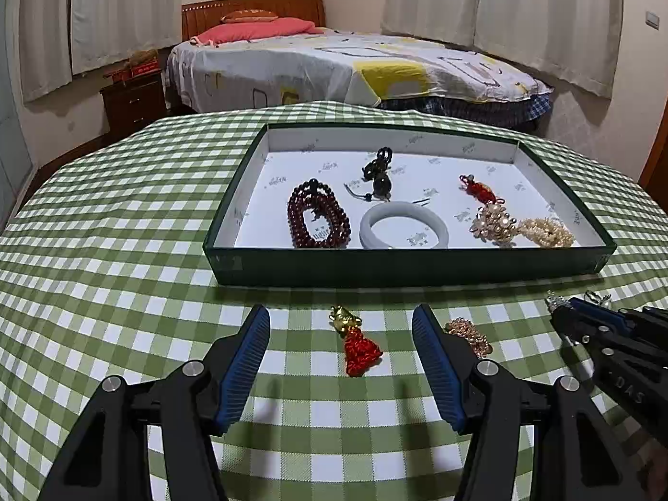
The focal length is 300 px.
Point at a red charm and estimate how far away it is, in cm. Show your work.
Position in the image: (361, 352)
Edge pixels: (346, 362), (369, 338)
Apparent span = sqrt((369 - 346)^2 + (362 - 338)^2) = 33 px
Real span ≈ 1.7 cm
Distance from the camera = focal length * real span / apparent span = 300 * 1.7 / 33 = 15.5 cm
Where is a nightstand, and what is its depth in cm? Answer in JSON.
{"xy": [135, 103], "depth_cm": 148.9}
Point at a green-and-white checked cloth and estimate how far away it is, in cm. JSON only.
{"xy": [97, 281], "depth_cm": 17.6}
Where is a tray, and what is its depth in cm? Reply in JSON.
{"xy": [500, 166], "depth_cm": 33.7}
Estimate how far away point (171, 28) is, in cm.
151.1
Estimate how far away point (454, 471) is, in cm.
10.1
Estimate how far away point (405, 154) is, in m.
0.34
